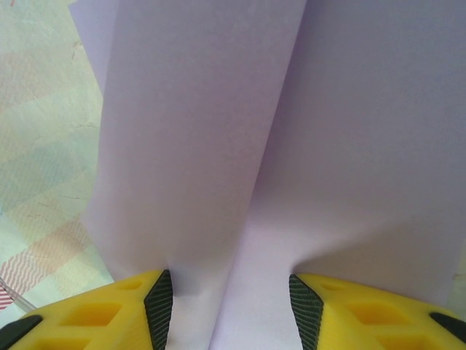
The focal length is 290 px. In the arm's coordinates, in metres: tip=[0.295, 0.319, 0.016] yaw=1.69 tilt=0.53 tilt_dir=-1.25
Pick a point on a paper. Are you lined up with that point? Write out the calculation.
Paper: at (360, 198)
Spot straight below the gripper: (241, 273)
Error right in the image ≈ 0.029 m
Error up in the image ≈ 0.040 m
Image right, in the arm's axes = (cos(yaw), sin(yaw)) = (cos(1.69), sin(1.69)) = (-0.119, 0.993)
Image up, in the arm's axes = (-sin(yaw), cos(yaw)) = (-0.993, -0.119)
Move = error right · image right + error up · image up = 0.029 · (-0.119, 0.993) + 0.040 · (-0.993, -0.119) = (-0.043, 0.024) m
Target = tip + move = (0.295, 0.319) + (-0.043, 0.024) = (0.252, 0.343) m
Distance to move = √((-0.043)² + 0.024²) = 0.049 m
Lined up (within 0.02 m)? 0.049 ≥ 0.02, so no
